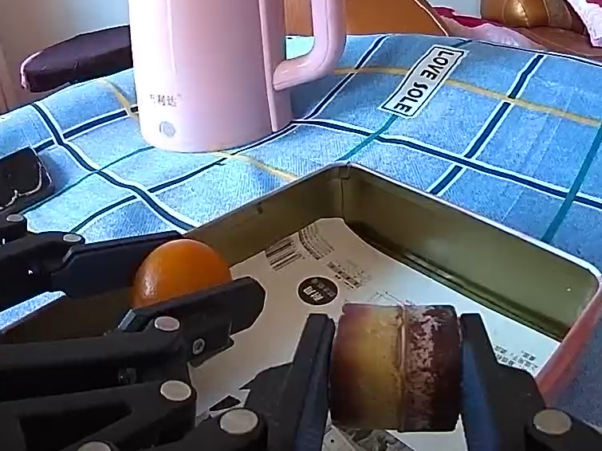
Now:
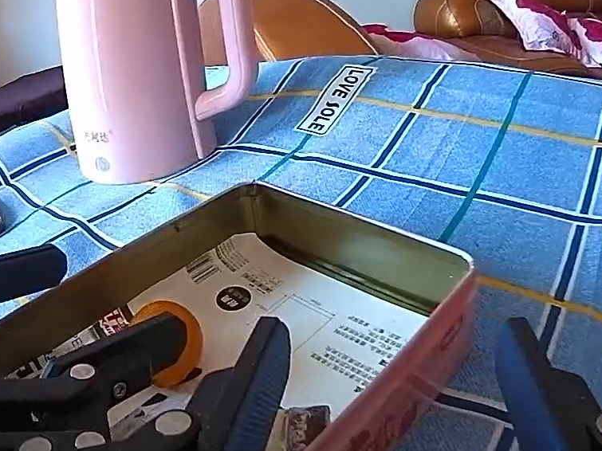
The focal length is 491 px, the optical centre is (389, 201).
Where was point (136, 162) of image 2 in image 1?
[205, 130]
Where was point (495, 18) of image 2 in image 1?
[563, 11]
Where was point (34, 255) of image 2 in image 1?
moved
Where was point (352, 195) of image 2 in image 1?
[444, 185]
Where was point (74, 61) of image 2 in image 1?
[144, 17]
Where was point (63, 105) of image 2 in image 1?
[127, 64]
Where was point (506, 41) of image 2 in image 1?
[573, 35]
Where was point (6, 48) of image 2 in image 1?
[63, 8]
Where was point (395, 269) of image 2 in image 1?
[504, 275]
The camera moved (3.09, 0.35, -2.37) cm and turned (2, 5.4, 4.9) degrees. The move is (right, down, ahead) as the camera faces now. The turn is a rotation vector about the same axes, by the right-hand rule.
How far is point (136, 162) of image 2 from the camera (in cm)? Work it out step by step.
Same point in image 1: (205, 130)
Lens distortion: too large to triangulate
Depth ≈ 37.2 cm
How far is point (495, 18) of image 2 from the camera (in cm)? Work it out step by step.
Same point in image 1: (563, 11)
Lens distortion: too large to triangulate
Depth ≈ 224.3 cm
